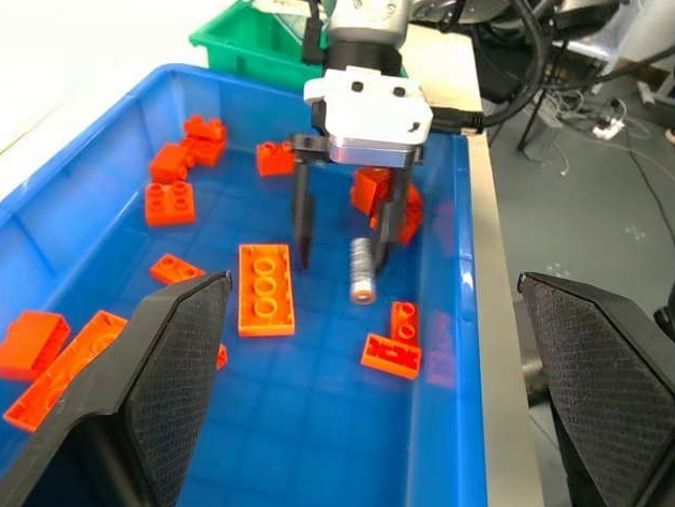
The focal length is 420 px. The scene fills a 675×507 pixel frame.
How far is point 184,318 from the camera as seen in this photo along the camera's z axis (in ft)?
0.241

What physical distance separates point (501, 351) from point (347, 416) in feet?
0.324

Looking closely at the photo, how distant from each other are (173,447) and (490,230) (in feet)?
0.938

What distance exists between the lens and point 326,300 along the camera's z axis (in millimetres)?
257

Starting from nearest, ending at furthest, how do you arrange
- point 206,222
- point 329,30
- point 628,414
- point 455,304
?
1. point 628,414
2. point 455,304
3. point 329,30
4. point 206,222

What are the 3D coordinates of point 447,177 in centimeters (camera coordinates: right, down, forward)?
(7.1, -4.9, 27.1)

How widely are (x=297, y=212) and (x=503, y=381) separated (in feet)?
0.493

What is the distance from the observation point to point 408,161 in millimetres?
215

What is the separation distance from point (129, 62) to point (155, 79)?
199 millimetres

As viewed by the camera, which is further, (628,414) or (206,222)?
(206,222)

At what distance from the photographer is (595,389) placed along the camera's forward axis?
7.0 cm

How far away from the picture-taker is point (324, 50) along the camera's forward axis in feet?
0.828

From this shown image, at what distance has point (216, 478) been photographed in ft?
0.606

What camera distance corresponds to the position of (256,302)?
23.4 centimetres

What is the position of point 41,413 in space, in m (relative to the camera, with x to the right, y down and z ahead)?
(-0.130, 0.071, 0.183)

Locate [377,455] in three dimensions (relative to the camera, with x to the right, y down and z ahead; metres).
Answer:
(0.019, 0.097, 0.201)

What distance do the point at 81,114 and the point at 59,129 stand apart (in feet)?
0.090

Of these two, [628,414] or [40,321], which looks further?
[40,321]

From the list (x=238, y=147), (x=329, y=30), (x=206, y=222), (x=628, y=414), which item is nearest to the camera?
(x=628, y=414)

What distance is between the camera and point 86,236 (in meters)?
0.250

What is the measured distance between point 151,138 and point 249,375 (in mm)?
188

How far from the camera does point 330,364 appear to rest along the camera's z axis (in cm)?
22.9

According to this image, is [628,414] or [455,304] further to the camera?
[455,304]
